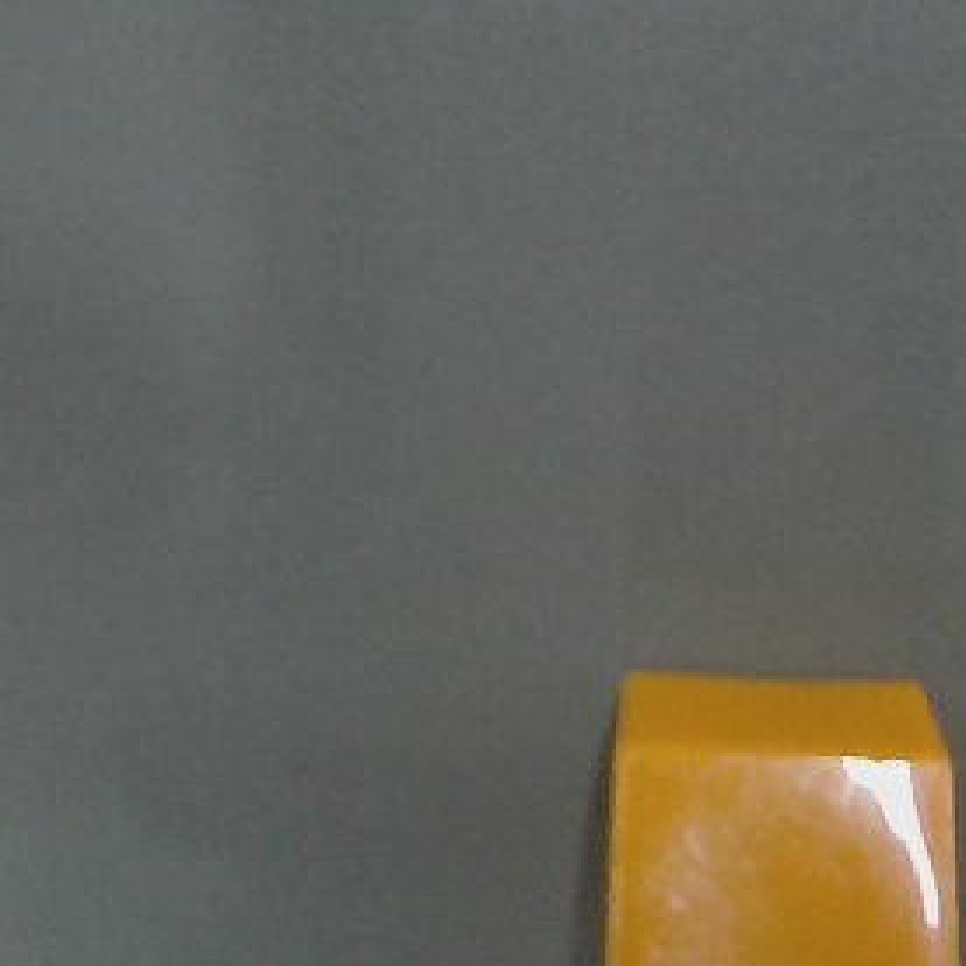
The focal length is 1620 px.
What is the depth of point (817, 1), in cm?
16.1
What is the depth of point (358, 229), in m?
0.165
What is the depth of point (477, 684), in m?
0.171
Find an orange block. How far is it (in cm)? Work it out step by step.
Position in the image: (778, 915)
Edges: (610, 906), (957, 906)
Apparent size = 957 − 610 = 347 px
Actual size ≈ 3.0 cm
Distance from the camera = focal length × actual size ÷ apparent size = 1620 × 3.0 ÷ 347 = 14.0 cm
